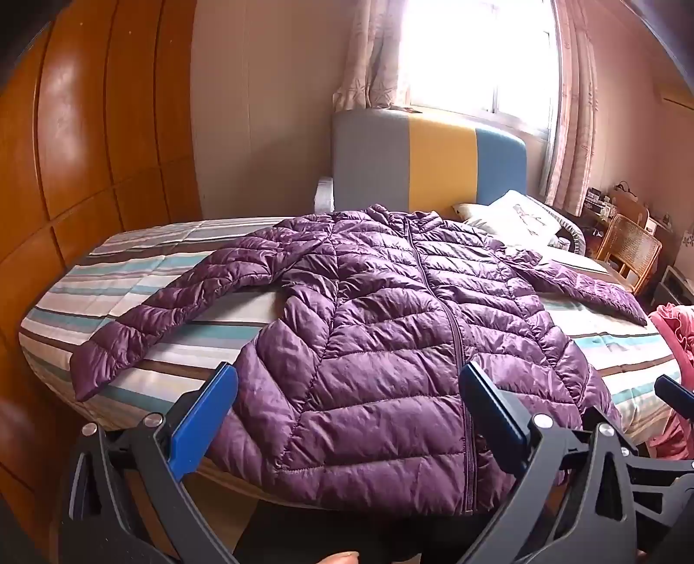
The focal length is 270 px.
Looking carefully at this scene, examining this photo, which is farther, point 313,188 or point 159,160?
point 313,188

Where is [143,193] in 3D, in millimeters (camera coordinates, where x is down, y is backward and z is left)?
(-471, -951, 977)

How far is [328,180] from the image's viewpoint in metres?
1.092

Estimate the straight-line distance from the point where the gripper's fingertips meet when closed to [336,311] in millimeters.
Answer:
180

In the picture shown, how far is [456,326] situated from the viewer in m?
0.275

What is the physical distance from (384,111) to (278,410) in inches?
52.15

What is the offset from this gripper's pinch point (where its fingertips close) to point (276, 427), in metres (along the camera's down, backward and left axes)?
(0.075, -0.057, 0.055)

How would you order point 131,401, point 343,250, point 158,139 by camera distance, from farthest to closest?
point 158,139, point 343,250, point 131,401

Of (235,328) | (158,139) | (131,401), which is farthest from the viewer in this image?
(158,139)

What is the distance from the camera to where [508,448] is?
6.3cm

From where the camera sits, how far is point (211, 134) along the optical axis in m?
1.290

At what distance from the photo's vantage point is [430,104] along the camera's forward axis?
1243mm

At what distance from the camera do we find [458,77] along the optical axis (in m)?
1.129

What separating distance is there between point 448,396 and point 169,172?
5.242ft

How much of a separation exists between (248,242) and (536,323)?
1.550 feet

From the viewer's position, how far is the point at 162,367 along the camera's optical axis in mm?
248

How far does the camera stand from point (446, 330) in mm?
265

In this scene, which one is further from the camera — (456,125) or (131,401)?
(456,125)

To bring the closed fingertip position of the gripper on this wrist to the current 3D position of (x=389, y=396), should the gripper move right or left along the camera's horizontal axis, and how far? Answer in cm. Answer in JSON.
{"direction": "right", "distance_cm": 3.7}

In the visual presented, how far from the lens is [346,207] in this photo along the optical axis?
121.6 cm

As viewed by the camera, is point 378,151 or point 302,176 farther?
point 302,176

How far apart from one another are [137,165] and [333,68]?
3.681 ft

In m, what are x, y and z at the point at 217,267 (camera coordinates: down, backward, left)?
(-0.034, -0.358, 0.187)

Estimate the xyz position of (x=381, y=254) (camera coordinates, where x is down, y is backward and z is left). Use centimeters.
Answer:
(-6.0, -42.9, -5.8)

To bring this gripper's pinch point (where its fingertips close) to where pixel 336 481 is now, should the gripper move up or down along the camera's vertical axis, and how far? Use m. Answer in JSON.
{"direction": "down", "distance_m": 0.104}

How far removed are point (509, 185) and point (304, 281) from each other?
137.6 centimetres

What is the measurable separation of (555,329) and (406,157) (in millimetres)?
1081
